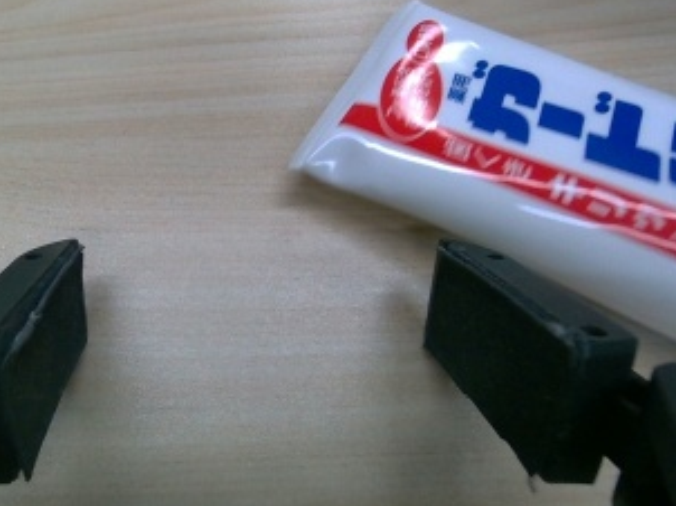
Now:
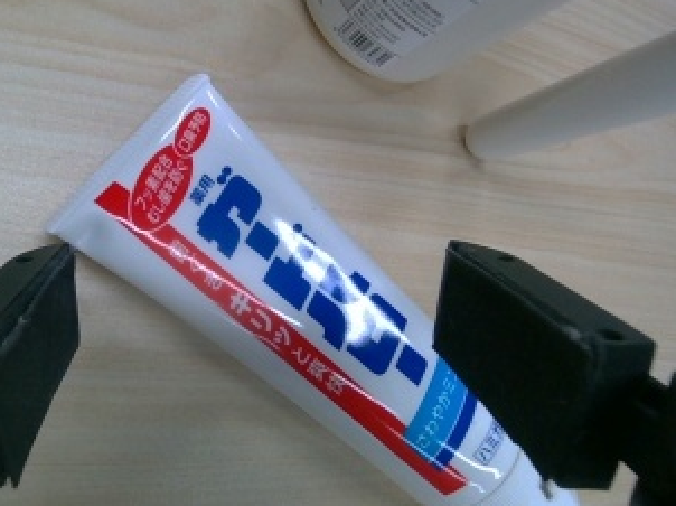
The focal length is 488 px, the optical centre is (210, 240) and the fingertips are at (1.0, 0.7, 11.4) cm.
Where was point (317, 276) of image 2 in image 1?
[661, 140]
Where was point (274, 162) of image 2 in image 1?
[534, 48]
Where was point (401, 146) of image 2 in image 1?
out of view
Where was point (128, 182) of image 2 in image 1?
[371, 99]
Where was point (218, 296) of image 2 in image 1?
[530, 186]
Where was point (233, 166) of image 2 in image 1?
[488, 59]
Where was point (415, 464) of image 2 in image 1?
out of view
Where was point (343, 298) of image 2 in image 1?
out of view
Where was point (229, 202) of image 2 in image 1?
[499, 92]
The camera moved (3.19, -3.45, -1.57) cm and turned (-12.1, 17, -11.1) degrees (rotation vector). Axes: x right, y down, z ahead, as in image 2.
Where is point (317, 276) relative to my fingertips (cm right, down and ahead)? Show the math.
In image 1: (661, 140)
Lens distortion: small
With the camera's turn undone = (661, 140) rotated by (12.1, -17, 11.1) degrees = (475, 123)
Disparity in x = 475 - 317 = 158 px
Pixels from centre = 475 - 210 = 265 px
Depth = (focal length * move right - pixels from centre * move ahead) / disparity = (488 * 3.19 - 265 * (-1.57)) / 158 = (1556.72 - (-416.05)) / 158 = 1972.77 / 158 = 12.5 cm
Right of the camera = (x - centre x) * depth / focal length = (317 - 210) * 12.5 / 488 = 2.7 cm
Down from the camera = (y - centre y) * depth / focal length = (276 - 240) * 12.5 / 488 = 0.9 cm
From the fingertips = (right, down, depth) - fingertips = (2.7, 0.9, 12.5) - (1.0, 0.7, 11.4) = (1.7, 0.2, 1.1) cm
Is that point where the fingertips would close? maybe
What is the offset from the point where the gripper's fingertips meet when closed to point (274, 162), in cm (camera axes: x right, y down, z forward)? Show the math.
In image 1: (534, 48)
Lens distortion: small
With the camera's turn undone = (534, 48) rotated by (12.1, -17, 11.1) degrees = (411, 9)
Disparity in y = 9 - 162 = -153 px
Pixels from centre = 9 - 240 = -231 px
Depth = (focal length * move down - pixels from centre * move ahead) / disparity = (488 * (-3.45) - (-231) * (-1.57)) / (-153) = (-1683.6 - 362.67) / (-153) = -2046.27 / (-153) = 13.4 cm
Right of the camera = (x - centre x) * depth / focal length = (274 - 210) * 13.4 / 488 = 1.8 cm
Down from the camera = (y - centre y) * depth / focal length = (162 - 240) * 13.4 / 488 = -2.1 cm
From the fingertips = (right, down, depth) - fingertips = (1.8, -2.1, 13.4) - (1.0, 0.7, 11.4) = (0.8, -2.8, 2.0) cm
Is that point where the fingertips would close? no
